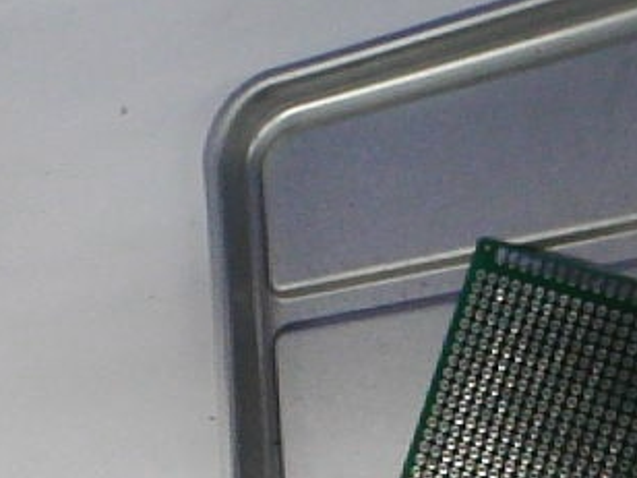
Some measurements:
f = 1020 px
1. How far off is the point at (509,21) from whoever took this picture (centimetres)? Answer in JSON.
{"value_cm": 20.7}
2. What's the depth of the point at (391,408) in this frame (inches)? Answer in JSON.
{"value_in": 8.1}
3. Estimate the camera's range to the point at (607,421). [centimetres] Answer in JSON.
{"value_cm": 18.4}
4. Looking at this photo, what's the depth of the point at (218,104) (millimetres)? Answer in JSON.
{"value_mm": 247}
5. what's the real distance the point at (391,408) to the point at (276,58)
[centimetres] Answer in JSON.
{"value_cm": 8.8}
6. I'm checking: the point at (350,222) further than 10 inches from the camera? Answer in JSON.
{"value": false}
